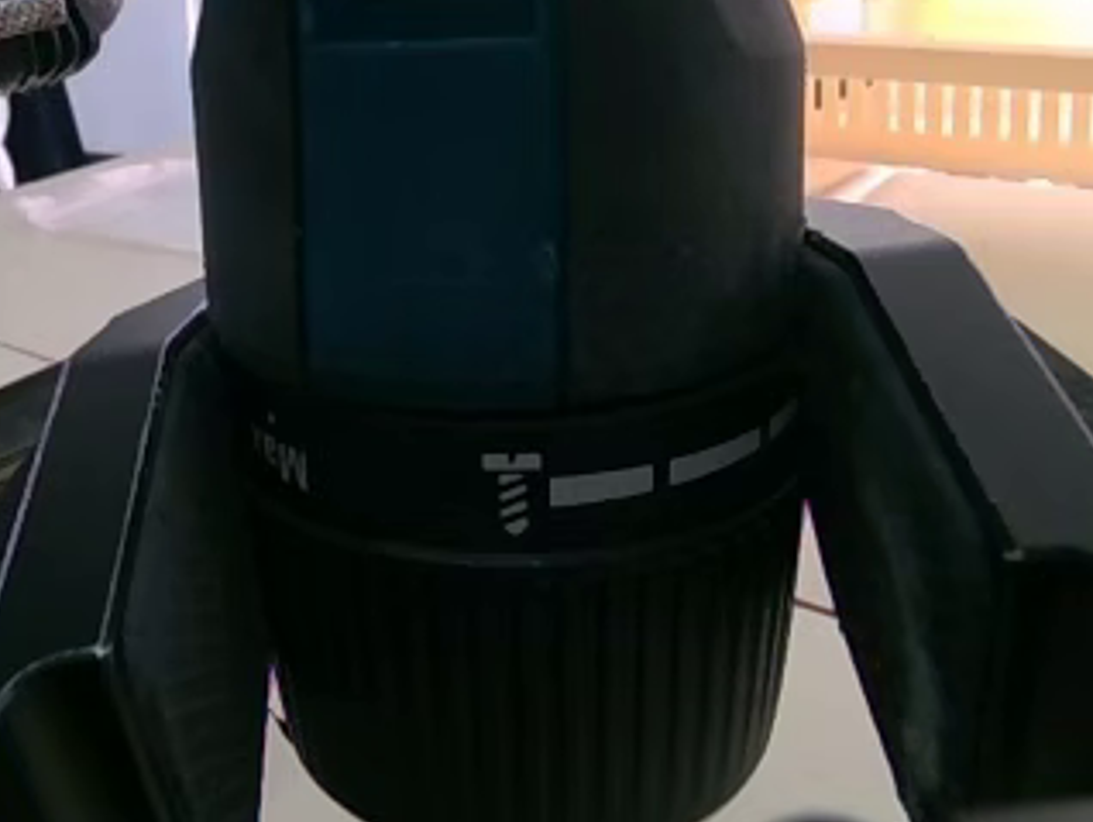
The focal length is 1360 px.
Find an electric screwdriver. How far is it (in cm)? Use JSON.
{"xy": [503, 53], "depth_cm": 7.0}
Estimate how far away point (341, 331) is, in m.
0.077
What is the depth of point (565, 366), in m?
0.074
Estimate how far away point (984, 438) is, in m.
0.065
